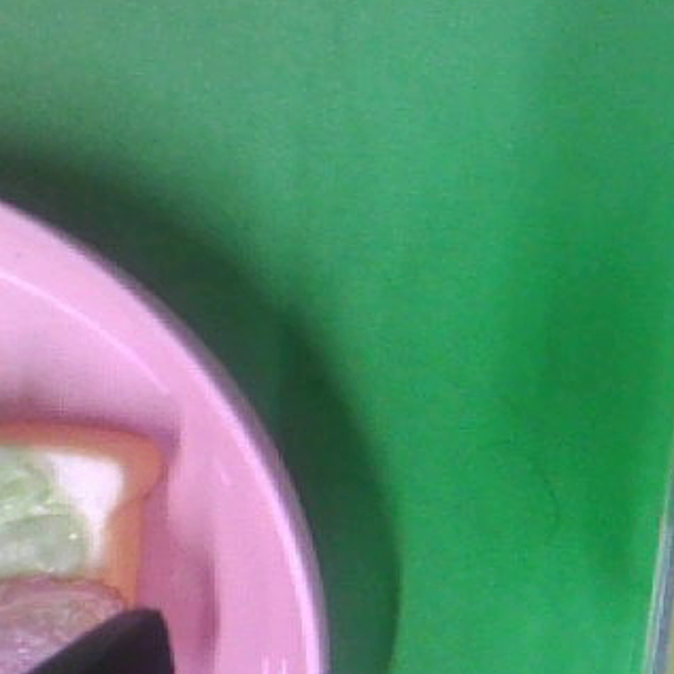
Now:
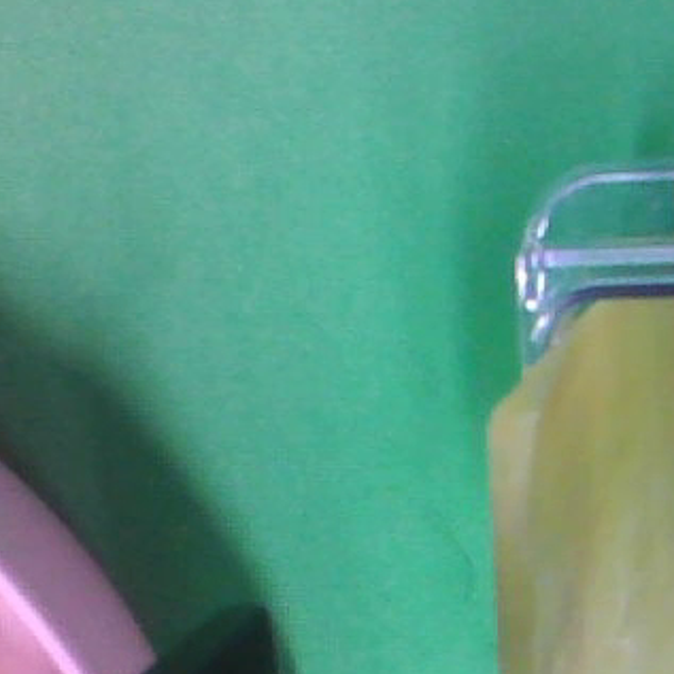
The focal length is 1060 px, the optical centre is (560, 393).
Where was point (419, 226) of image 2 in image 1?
[569, 247]
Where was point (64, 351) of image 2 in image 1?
[273, 301]
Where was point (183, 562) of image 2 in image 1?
[327, 481]
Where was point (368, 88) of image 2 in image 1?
[553, 144]
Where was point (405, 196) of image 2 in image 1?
[563, 224]
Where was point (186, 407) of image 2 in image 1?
[360, 357]
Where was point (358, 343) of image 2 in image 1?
[505, 326]
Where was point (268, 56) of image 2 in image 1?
[486, 110]
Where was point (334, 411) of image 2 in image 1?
[476, 375]
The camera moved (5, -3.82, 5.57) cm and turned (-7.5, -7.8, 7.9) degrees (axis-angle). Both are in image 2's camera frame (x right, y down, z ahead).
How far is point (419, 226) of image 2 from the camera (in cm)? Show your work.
Match in image 1: (569, 247)
Lens distortion: small
Without the rotation = (569, 247) rotated by (7.5, 7.8, -7.9) degrees = (686, 90)
Parallax in x = 686 - 419 = 267 px
Pixels from centre = 686 - 560 = 126 px
Depth = (focal length × move right - pixels from centre × move ahead) / parallax = (1060 × 5 - 126 × 5.57) / 267 = (5300 - 701.82) / 267 = 4598.18 / 267 = 17.2 cm
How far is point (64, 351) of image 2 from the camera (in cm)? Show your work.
Match in image 1: (273, 301)
Lens distortion: small
Without the rotation = (273, 301) rotated by (7.5, 7.8, -7.9) degrees = (400, 194)
Parallax in x = 400 - 64 = 336 px
Pixels from centre = 400 - 560 = -160 px
Depth = (focal length × move right - pixels from centre × move ahead) / parallax = (1060 × 5 - (-160) × 5.57) / 336 = (5300 - (-891.2)) / 336 = 6191.2 / 336 = 18.4 cm
